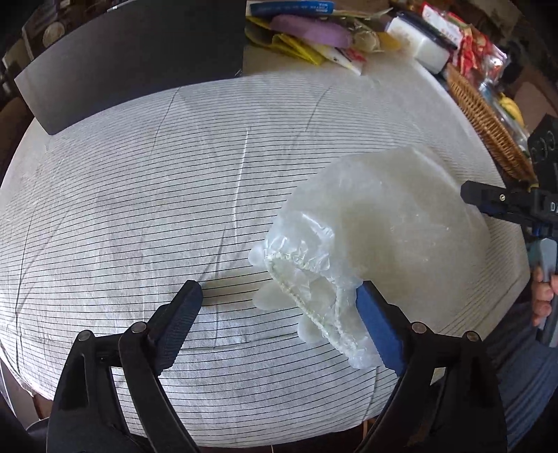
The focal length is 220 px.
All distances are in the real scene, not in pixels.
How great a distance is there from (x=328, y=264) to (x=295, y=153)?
9.6 centimetres

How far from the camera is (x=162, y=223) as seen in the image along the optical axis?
0.127 m

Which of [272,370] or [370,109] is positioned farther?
[370,109]

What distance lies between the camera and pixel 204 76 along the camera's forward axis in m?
0.181

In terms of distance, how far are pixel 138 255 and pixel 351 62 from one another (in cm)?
34.0

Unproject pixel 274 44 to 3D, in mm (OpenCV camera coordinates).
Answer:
(-4, -255, 226)

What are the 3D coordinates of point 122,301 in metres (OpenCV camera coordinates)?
(-0.097, 0.049, 0.103)

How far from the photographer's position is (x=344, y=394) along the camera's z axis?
9.9cm

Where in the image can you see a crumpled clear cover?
(334, 278)

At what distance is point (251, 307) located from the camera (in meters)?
0.116

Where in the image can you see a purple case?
[314, 29]

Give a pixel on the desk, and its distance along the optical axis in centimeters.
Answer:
(139, 208), 12.9 centimeters

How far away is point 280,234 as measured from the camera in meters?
0.114

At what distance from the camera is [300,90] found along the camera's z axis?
0.200 m

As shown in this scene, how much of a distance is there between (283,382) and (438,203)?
7.79 inches

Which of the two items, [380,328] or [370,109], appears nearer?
[380,328]

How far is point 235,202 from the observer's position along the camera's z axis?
0.458ft

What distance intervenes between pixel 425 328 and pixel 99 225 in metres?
0.204

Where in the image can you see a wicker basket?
[488, 125]

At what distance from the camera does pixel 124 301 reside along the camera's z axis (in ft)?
0.340

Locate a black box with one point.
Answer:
(139,59)

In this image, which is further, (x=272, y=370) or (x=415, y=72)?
(x=415, y=72)
